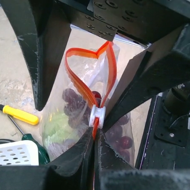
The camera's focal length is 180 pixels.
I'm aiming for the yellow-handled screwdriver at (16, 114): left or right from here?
Confirmed: left.
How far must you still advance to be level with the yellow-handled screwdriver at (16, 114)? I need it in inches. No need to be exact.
The yellow-handled screwdriver at (16, 114) is 6 in ahead.
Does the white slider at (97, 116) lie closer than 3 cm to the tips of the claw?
Yes
